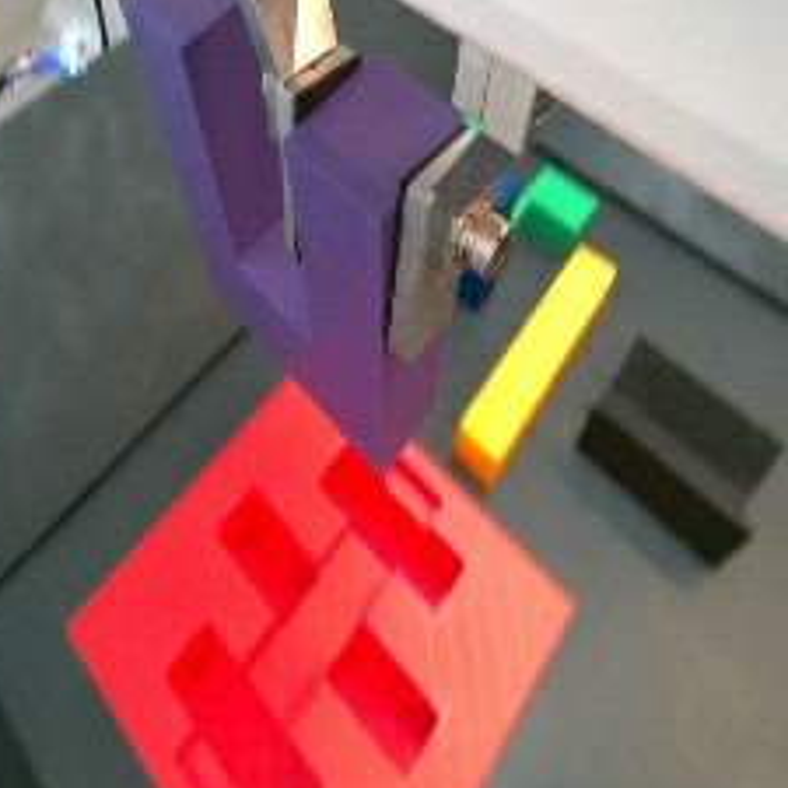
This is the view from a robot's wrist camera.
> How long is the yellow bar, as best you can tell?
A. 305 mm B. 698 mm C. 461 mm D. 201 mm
D
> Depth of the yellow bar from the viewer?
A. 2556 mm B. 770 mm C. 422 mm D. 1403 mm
C
